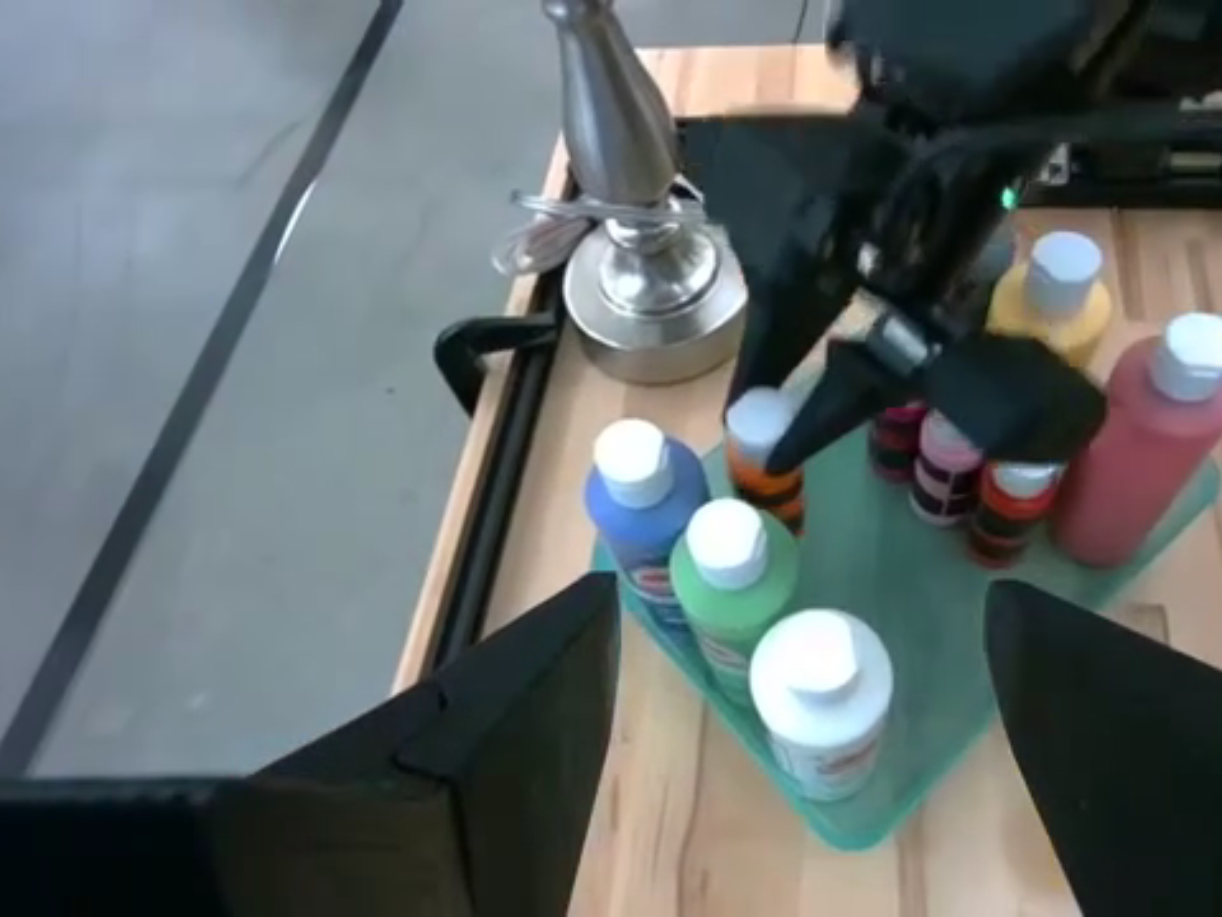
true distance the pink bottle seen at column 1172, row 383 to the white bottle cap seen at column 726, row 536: 18.0 centimeters.
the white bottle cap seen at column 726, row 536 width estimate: 2.7 centimeters.
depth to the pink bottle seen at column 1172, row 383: 31.3 centimeters.
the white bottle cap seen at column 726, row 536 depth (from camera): 28.7 centimeters.
